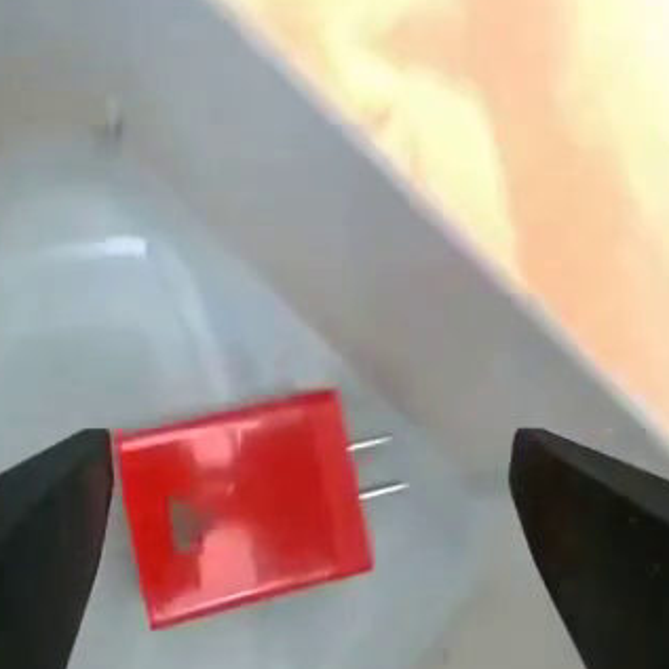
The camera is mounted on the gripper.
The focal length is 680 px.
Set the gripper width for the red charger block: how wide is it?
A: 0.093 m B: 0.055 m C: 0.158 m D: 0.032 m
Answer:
B
